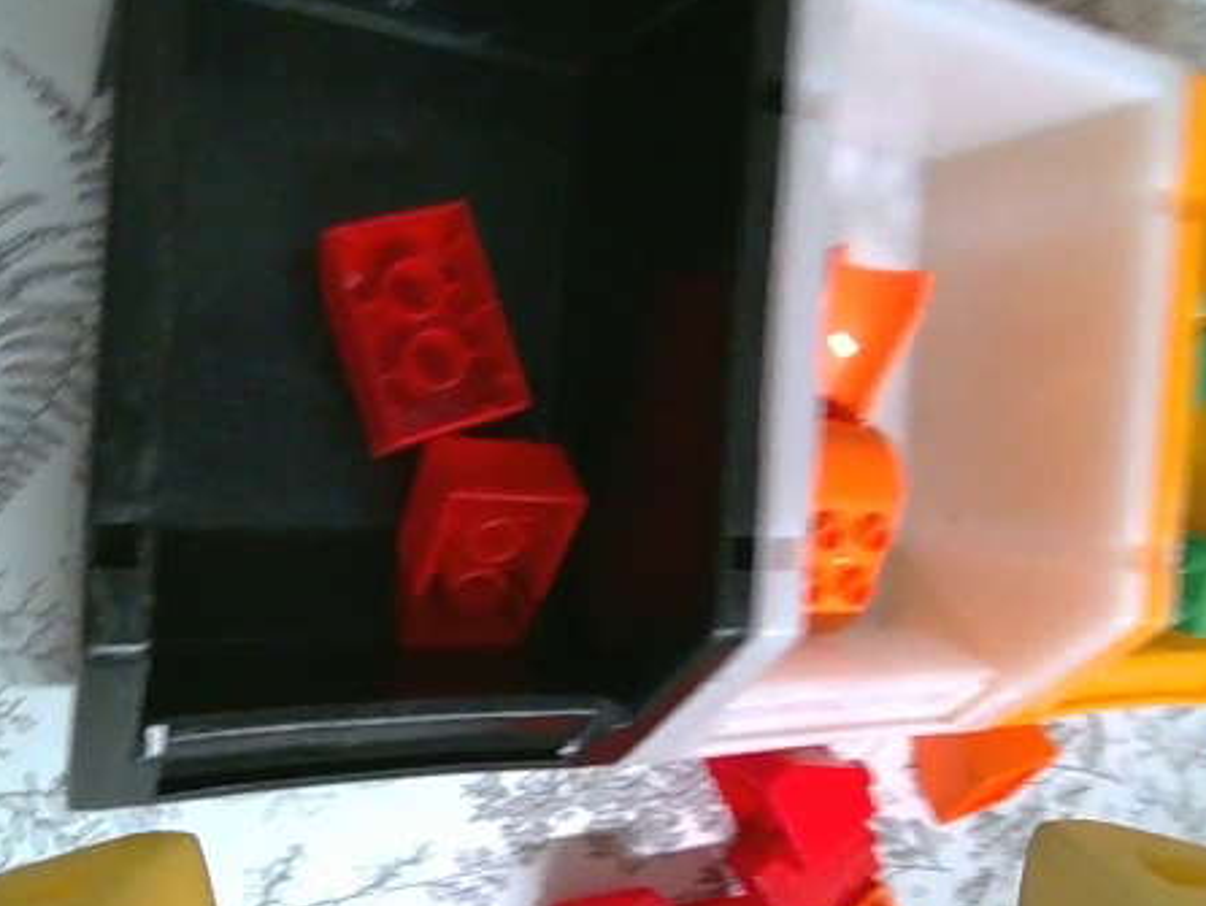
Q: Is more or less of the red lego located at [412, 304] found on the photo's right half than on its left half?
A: less
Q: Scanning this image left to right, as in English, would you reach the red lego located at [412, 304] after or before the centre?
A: before
